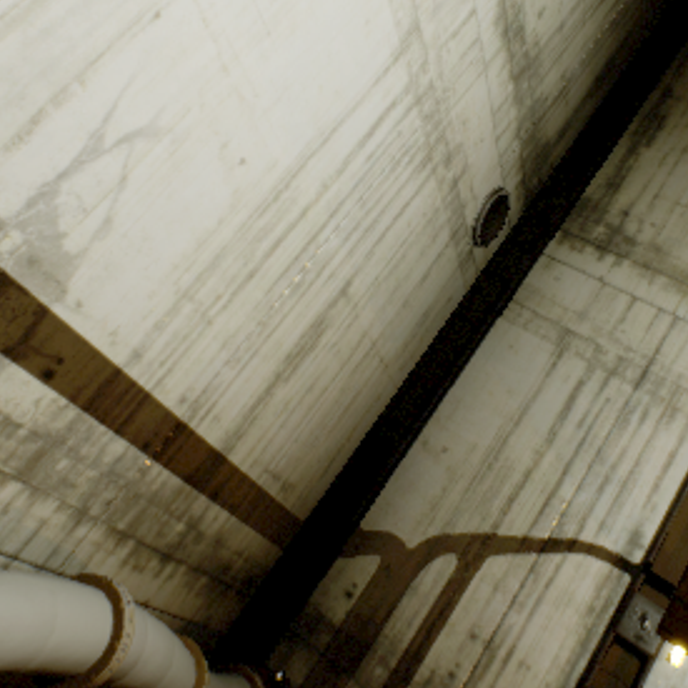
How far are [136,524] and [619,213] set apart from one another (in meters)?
7.29

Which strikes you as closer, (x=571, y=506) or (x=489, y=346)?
(x=571, y=506)

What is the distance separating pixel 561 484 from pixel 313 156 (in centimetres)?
508

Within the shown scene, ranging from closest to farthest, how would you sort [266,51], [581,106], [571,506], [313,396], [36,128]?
[36,128] → [266,51] → [313,396] → [571,506] → [581,106]

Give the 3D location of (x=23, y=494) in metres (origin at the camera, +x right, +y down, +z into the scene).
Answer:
(-2.13, 0.95, 5.81)

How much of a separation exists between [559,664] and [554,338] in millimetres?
3667

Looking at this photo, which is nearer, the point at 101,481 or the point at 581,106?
the point at 101,481

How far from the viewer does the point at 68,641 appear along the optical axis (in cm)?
484

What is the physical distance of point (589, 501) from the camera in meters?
9.18

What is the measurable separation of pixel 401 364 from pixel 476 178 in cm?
243

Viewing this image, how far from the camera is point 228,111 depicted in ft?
17.8

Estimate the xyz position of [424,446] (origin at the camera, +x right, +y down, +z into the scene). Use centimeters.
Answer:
(102, 118, 998)

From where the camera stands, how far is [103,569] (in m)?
7.00

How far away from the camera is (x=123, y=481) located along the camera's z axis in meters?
6.63

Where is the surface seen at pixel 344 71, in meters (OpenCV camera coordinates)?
(0.01, -2.20, 6.18)

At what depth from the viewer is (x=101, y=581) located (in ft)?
17.6

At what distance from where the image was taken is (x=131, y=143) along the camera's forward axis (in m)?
4.94

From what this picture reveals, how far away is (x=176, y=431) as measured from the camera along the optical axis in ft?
22.5

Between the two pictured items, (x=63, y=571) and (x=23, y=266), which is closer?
(x=23, y=266)

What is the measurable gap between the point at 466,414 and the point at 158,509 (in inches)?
165

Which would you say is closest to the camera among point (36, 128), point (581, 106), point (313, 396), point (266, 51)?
point (36, 128)

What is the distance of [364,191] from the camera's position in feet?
23.9

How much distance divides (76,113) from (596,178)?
27.1ft
